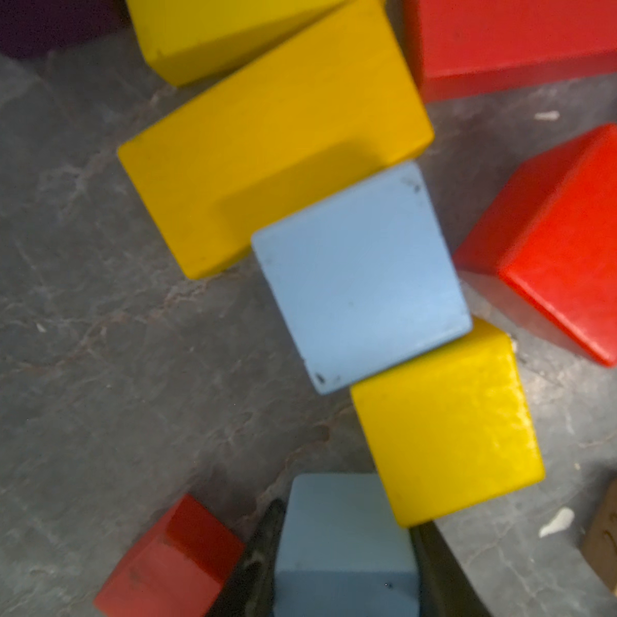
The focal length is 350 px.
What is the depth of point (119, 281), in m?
0.088
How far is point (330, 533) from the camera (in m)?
0.079
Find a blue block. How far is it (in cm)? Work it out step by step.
Pixel: (356, 260)
Endpoints: (330, 197), (403, 361)
Size in the image = sqrt((403 - 330)**2 + (361 - 197)**2) = 180 px
Actual size ~ 3.0 cm
Distance from the camera = focal length * actual size / size in the image = 350 * 3.0 / 180 = 5.8 cm
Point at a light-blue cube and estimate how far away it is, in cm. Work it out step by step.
Pixel: (345, 560)
Endpoints: (279, 545), (412, 545)
Size in the image = 412 - 279 = 133 px
Actual size ~ 2.9 cm
Distance from the camera = focal length * actual size / size in the image = 350 * 2.9 / 133 = 7.6 cm
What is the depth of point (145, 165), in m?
0.070
